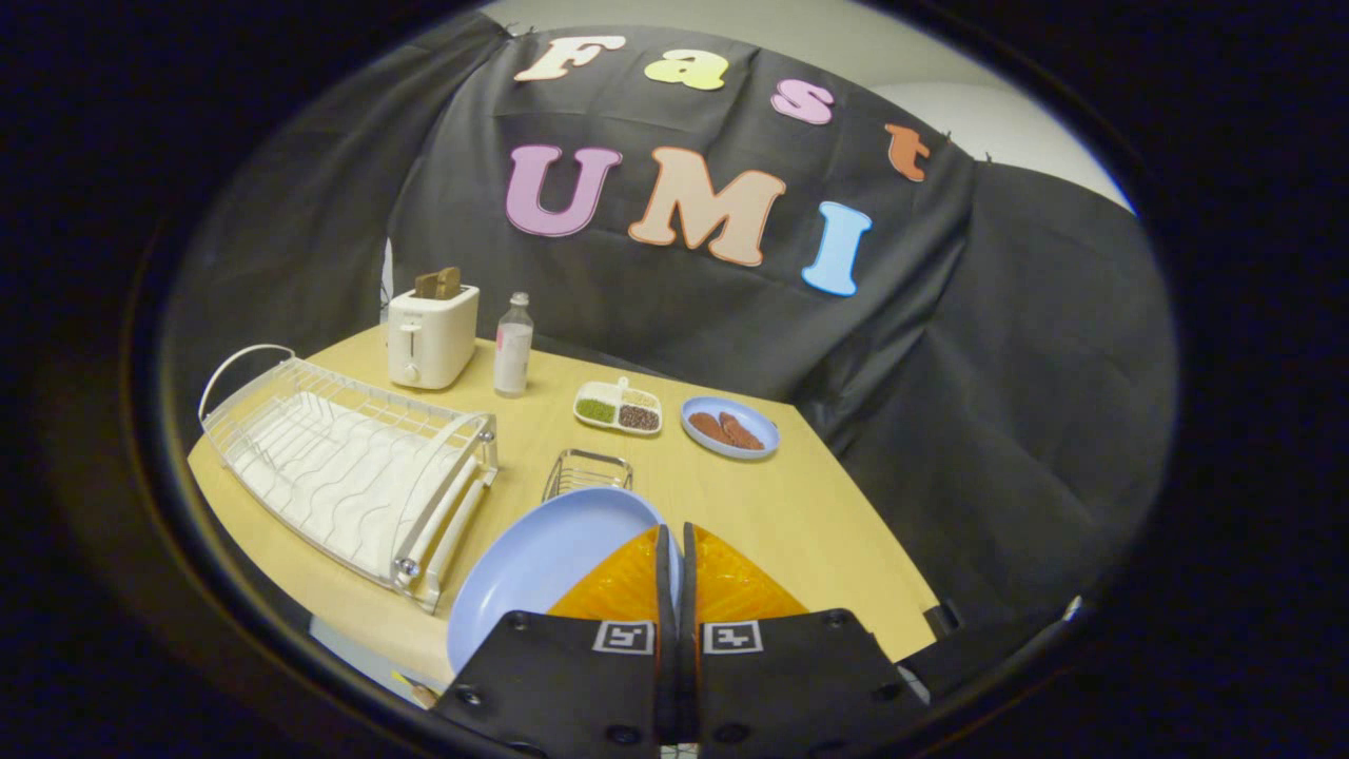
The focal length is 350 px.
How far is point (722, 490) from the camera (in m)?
0.494
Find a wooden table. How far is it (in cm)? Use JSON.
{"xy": [801, 507], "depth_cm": 49.6}
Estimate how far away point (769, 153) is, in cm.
67.5
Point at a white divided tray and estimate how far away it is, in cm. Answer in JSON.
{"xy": [618, 408], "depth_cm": 62.1}
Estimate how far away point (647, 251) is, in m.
0.782
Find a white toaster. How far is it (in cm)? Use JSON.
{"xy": [430, 335], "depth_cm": 43.9}
